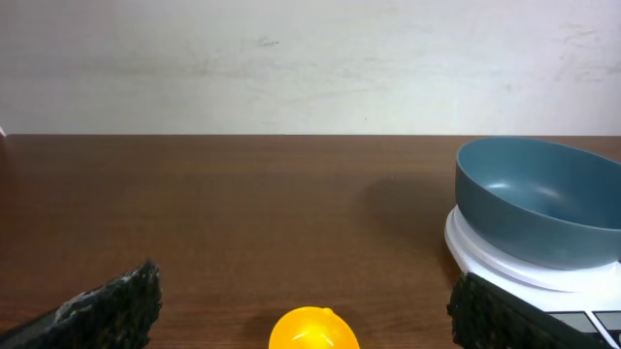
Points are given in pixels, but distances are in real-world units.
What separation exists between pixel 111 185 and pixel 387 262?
396mm

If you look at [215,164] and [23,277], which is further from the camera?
[215,164]

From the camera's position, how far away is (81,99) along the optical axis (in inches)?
22.73

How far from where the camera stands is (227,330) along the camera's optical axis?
264mm

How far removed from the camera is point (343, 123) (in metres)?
0.621

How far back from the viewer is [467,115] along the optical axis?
623mm

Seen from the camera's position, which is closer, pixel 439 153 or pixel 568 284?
pixel 568 284

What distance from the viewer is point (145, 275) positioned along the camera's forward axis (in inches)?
3.47

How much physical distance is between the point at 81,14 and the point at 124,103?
0.498 feet

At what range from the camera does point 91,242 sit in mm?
351

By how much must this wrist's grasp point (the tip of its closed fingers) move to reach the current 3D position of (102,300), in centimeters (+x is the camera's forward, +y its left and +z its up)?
(-2.4, 4.7, 0.5)

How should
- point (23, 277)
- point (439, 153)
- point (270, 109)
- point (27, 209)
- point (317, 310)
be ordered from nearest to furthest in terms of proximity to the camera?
point (317, 310) < point (23, 277) < point (27, 209) < point (439, 153) < point (270, 109)

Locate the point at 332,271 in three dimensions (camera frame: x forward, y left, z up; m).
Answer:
(0.321, -0.021, -0.099)

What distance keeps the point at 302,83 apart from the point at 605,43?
1.808 ft

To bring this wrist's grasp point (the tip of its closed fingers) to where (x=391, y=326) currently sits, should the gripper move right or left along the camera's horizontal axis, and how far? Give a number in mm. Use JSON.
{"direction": "right", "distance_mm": 70}

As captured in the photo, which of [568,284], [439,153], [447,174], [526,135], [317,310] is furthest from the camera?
[526,135]

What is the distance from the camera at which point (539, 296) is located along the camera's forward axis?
271 millimetres

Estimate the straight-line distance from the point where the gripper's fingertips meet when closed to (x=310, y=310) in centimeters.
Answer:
16.2

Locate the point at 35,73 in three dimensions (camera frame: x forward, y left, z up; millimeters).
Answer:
(552, 489, 181)

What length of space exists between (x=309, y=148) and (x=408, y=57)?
24.3 cm

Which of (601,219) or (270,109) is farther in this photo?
(270,109)

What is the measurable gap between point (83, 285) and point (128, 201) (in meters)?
0.142

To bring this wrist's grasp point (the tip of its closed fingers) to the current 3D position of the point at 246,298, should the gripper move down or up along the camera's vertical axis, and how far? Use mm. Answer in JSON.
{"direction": "down", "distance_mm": 81}

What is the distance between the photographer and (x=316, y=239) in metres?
0.362

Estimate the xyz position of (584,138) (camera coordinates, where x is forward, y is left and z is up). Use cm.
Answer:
(64.2, -56.3, 7.6)

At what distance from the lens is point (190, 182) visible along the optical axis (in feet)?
1.521

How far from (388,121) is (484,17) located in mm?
235
